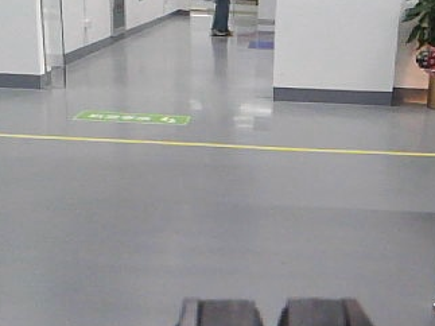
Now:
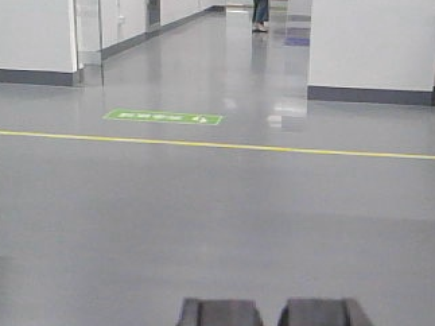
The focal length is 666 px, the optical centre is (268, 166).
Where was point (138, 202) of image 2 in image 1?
[111, 197]
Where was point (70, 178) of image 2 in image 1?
[44, 176]
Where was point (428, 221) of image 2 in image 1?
[387, 211]
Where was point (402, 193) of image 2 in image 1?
[362, 186]
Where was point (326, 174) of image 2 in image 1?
[291, 169]
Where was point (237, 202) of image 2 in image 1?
[207, 196]
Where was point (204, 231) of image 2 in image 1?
[176, 222]
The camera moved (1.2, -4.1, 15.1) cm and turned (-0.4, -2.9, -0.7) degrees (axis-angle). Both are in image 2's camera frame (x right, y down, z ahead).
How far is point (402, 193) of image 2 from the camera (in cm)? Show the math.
Same point in image 1: (362, 186)
Lens distortion: small
Corrected for the turn = (362, 186) rotated by (0.4, 2.9, 0.7) degrees = (396, 183)
Parallax in y = 183 - 193 = -10 px
Pixels from centre = 183 - 166 = 17 px
Depth = (focal length × move down - pixels from centre × move ahead) / parallax = (666 × (-4.1) - 17 × 15.1) / (-10) = (-2730.6 - 256.7) / (-10) = -2987.3 / (-10) = 298.7 cm
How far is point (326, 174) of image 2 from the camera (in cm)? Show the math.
Same point in image 1: (291, 169)
Lens distortion: small
Corrected for the turn = (291, 169) rotated by (0.4, 2.9, 0.7) degrees = (325, 165)
Parallax in y = 165 - 174 = -9 px, too small to triangulate
Depth ≈ 327.8 cm
